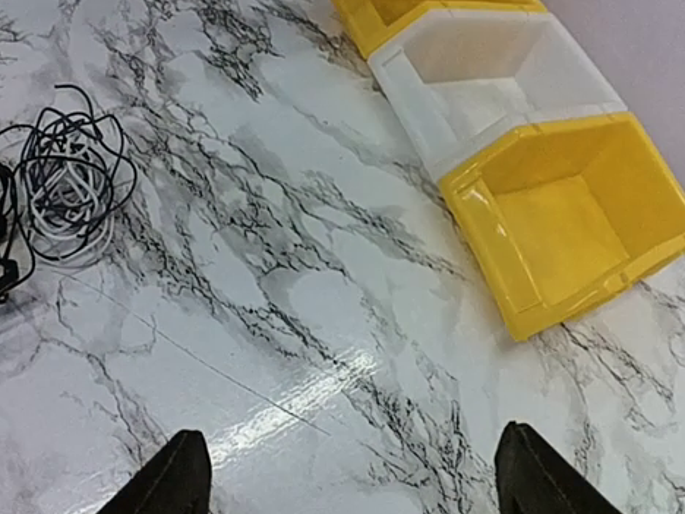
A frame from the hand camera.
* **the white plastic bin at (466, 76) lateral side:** Right.
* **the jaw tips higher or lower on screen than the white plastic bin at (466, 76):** Lower.
